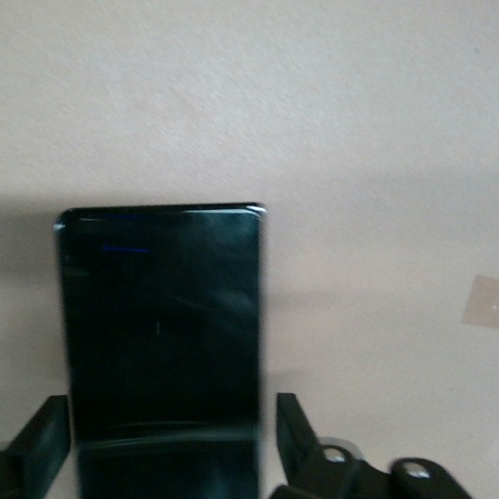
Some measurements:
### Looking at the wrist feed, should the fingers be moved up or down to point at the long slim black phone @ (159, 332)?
up

